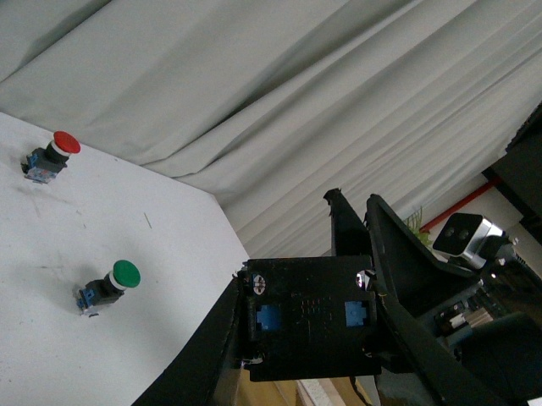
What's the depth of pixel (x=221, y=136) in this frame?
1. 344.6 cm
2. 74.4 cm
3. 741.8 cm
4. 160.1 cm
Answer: 2
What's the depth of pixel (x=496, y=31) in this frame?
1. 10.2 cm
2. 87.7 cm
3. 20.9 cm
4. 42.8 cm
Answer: 2
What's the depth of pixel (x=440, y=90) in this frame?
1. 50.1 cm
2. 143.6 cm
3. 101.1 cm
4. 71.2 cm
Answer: 3
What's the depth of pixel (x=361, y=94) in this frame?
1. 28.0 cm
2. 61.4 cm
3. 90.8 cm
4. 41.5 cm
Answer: 3
